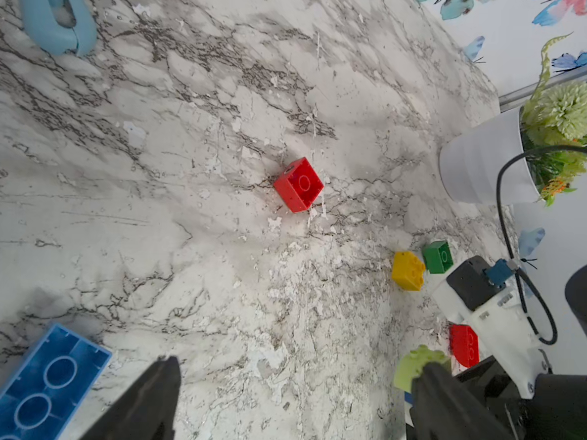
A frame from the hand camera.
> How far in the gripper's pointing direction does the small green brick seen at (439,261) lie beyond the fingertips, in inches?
10.6 in
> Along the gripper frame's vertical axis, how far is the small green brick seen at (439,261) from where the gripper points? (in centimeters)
17.8 cm down
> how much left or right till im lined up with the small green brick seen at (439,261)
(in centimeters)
18.2 cm to the right
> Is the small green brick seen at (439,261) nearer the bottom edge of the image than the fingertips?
no
